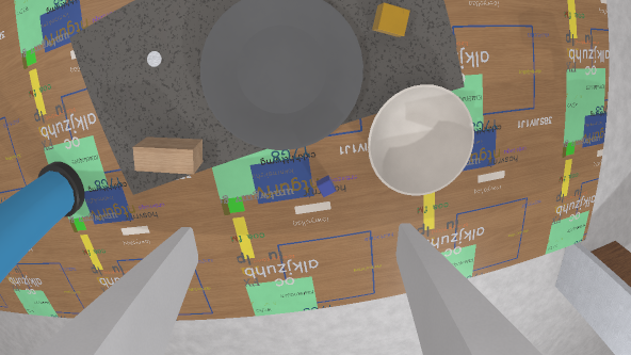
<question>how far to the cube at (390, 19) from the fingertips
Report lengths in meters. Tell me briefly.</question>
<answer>The cube at (390, 19) lies roughly 0.324 m from the fingertips.</answer>
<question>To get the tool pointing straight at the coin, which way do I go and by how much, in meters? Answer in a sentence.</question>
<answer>For a straight-on approach to the coin, shift the end effector 0.200 m to the left and 0.073 m up.</answer>
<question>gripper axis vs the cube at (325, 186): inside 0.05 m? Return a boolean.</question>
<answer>False</answer>
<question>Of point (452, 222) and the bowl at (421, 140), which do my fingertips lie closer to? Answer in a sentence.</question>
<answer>From the fingertips, the nearer of point (452, 222) and the bowl at (421, 140) is the bowl at (421, 140).</answer>
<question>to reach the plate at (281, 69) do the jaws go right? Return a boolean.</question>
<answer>False</answer>
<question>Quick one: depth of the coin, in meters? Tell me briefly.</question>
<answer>From the lens, the coin is about 0.402 m away.</answer>
